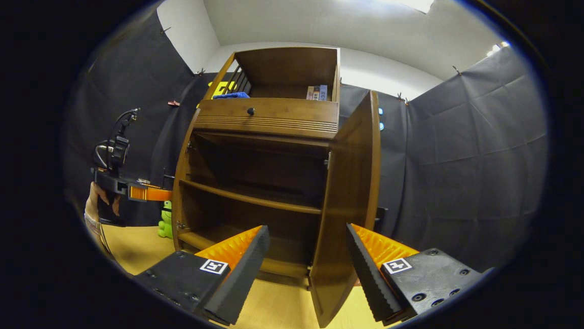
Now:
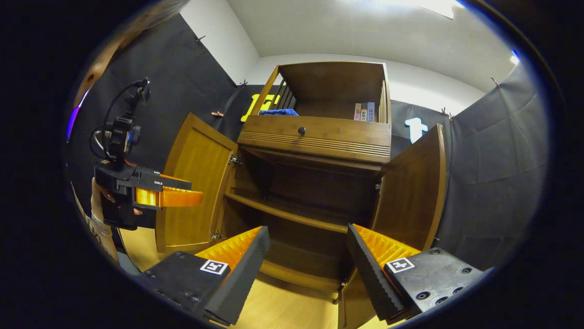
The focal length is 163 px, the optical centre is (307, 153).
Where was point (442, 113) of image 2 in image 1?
[398, 98]
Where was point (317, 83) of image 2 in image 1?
[271, 69]
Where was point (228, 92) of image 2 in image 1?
[185, 81]
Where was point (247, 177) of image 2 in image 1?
[201, 162]
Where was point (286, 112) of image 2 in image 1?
[238, 95]
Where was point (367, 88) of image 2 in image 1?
[321, 72]
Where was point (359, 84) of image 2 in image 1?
[313, 68]
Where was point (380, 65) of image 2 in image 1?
[334, 50]
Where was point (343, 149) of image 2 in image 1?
[290, 126]
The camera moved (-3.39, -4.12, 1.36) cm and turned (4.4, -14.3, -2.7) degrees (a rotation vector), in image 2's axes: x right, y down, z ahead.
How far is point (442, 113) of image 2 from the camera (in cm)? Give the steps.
Match in image 1: (398, 98)
Lens distortion: too large to triangulate
Depth ≈ 104.1 cm
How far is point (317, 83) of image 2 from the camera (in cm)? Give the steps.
Match in image 1: (271, 69)
Lens distortion: too large to triangulate
Depth ≈ 94.8 cm
